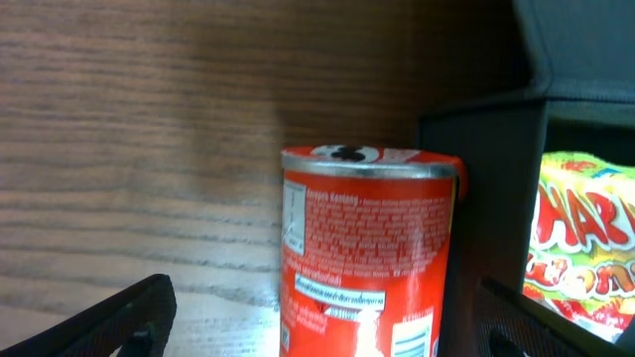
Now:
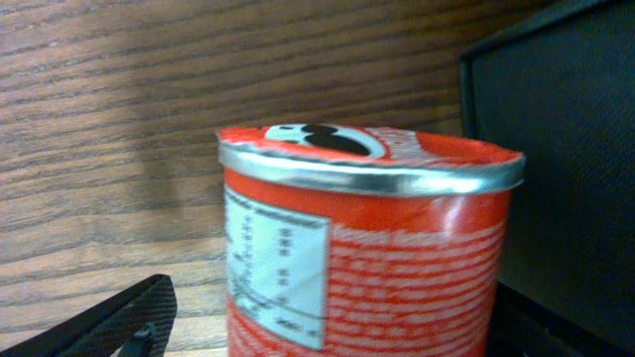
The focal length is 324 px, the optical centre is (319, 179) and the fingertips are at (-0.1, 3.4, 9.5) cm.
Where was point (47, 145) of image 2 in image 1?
[111, 108]
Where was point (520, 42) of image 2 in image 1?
[450, 116]
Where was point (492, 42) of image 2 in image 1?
[436, 113]
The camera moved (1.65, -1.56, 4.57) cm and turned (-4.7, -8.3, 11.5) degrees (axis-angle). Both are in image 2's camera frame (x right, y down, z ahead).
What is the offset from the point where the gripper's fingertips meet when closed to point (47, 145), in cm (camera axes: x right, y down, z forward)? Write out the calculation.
Match in image 1: (111, 108)
Lens distortion: small
Corrected for the turn = (111, 108) rotated by (4.7, 8.3, -11.5) degrees = (158, 123)
Shift in x = 158 - 47 = 111 px
Pixels from centre = 158 - 319 = -161 px
Depth = (focal length · move right - pixels from centre · move ahead) / shift = (324 · 1.65 - (-161) · 4.57) / 111 = (534.6 - (-735.77)) / 111 = 1270.37 / 111 = 11.4 cm
Right of the camera ≈ -9.8 cm
Down from the camera ≈ -1.2 cm
From the fingertips = (right, down, depth) - fingertips = (-9.8, -1.2, 11.4) - (-0.1, 3.4, 9.5) = (-9.7, -4.6, 1.9) cm
Between the fingers? no
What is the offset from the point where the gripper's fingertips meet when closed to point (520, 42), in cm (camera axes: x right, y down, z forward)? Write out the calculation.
Match in image 1: (450, 116)
Lens distortion: small
Corrected for the turn = (450, 116) rotated by (4.7, 8.3, -11.5) degrees = (492, 50)
Shift in x = 492 - 520 = -28 px
Pixels from centre = 492 - 319 = 173 px
Depth = (focal length · move right - pixels from centre · move ahead) / shift = (324 · 1.65 - 173 · 4.57) / (-28) = (534.6 - 790.61) / (-28) = -256.01 / (-28) = 9.1 cm
Right of the camera = (x - centre x) · depth / focal length = (520 - 319) · 9.1 / 324 = 5.6 cm
Down from the camera = (y - centre y) · depth / focal length = (42 - 179) · 9.1 / 324 = -3.8 cm
From the fingertips = (right, down, depth) - fingertips = (5.6, -3.8, 9.1) - (-0.1, 3.4, 9.5) = (5.7, -7.2, -0.4) cm
Between the fingers? no
